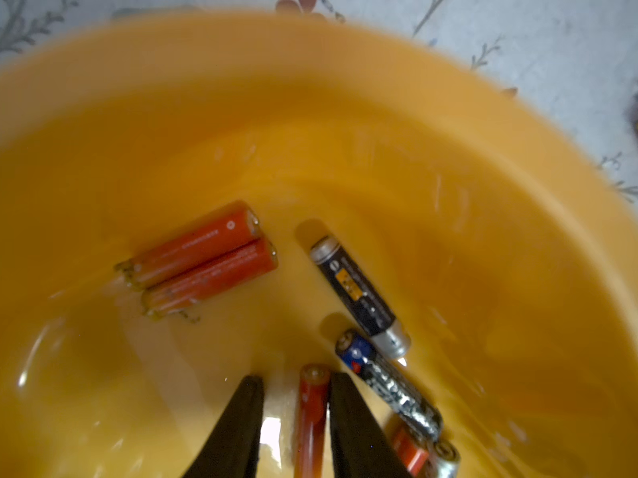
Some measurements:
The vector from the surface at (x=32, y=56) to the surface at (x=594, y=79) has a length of 16.5 cm.
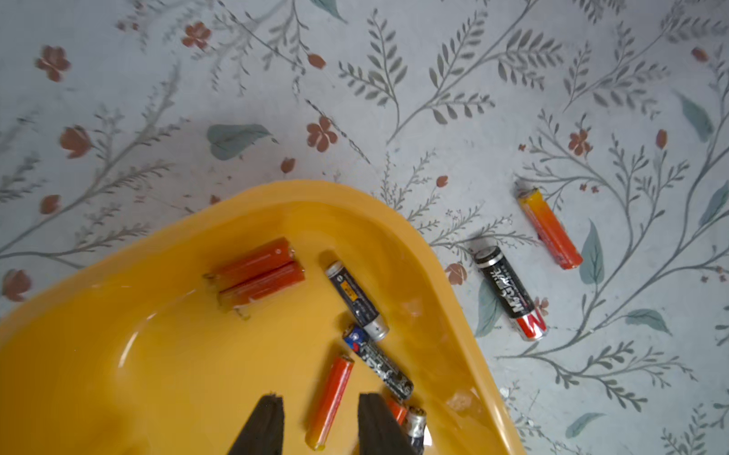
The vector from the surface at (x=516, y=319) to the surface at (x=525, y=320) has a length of 0.4 cm.
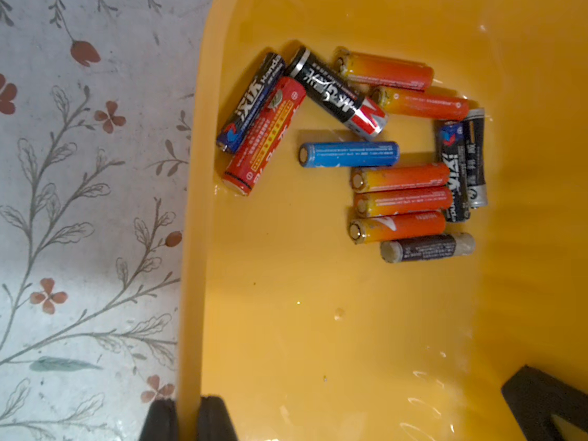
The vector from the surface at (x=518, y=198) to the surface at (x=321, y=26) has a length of 11.8 cm.
